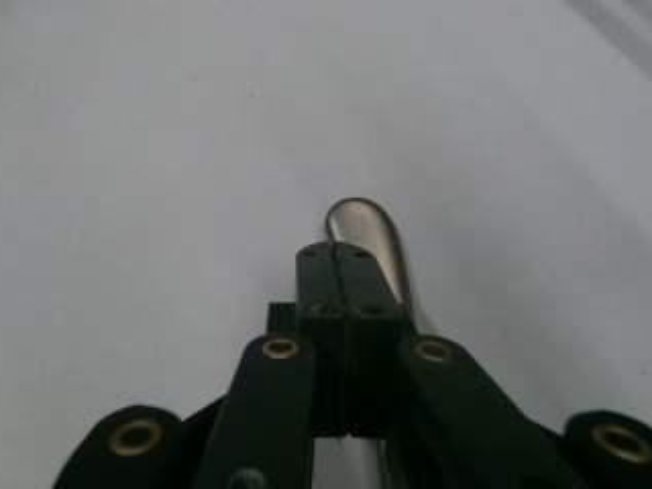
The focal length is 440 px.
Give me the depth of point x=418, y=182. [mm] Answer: 128 millimeters
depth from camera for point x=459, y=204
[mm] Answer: 126 millimeters
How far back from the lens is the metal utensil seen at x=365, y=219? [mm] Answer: 119 millimeters
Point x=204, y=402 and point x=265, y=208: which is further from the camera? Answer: Point x=265, y=208
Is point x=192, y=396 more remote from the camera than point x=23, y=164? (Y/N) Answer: N
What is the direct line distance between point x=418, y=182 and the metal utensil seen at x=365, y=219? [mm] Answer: 21 millimeters
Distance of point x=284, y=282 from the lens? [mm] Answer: 117 millimeters
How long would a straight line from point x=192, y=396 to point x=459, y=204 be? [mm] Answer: 87 millimeters
